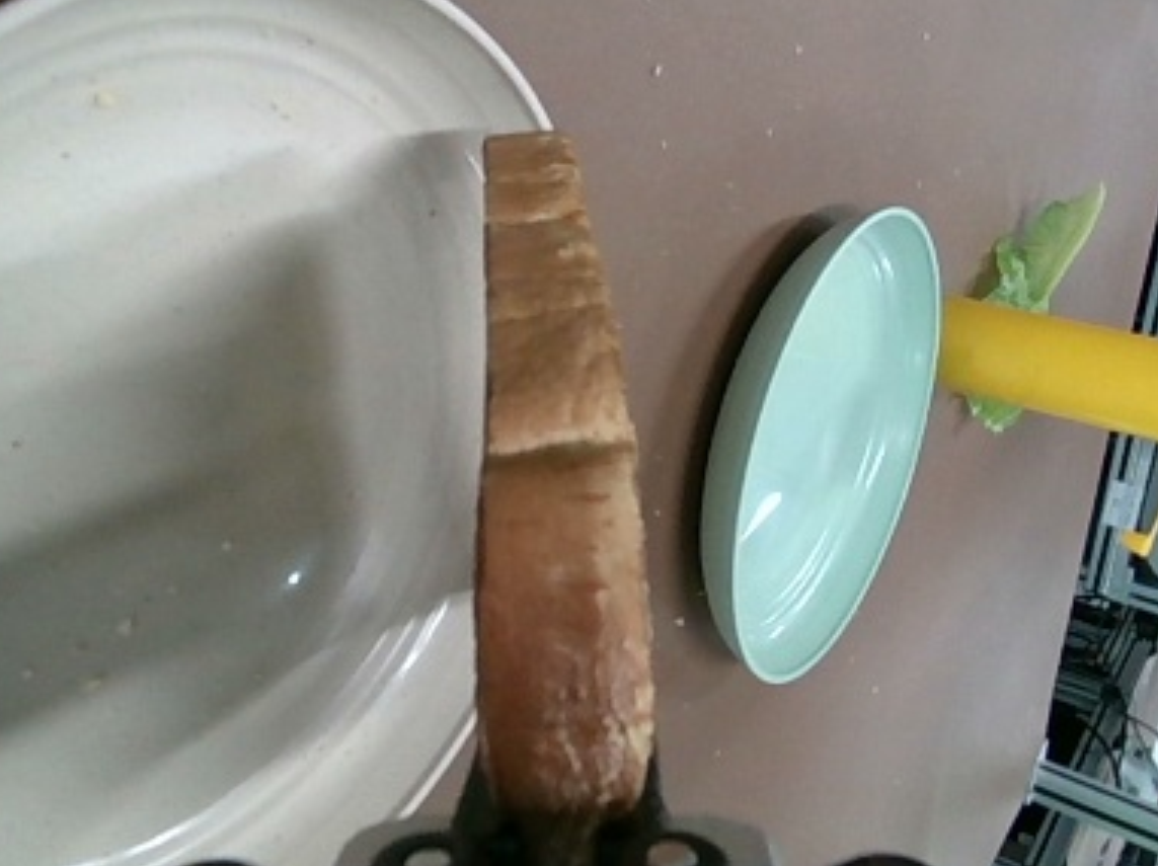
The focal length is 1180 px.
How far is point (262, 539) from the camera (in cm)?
23.8
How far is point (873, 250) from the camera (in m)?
0.493
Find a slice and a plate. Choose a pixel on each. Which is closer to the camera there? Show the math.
Slice: at (563, 539), depth ≈ 12.3 cm
Plate: at (28, 584), depth ≈ 19.4 cm
Compare the depths: 12.3 < 19.4
Closer: slice
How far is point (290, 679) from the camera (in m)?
0.251
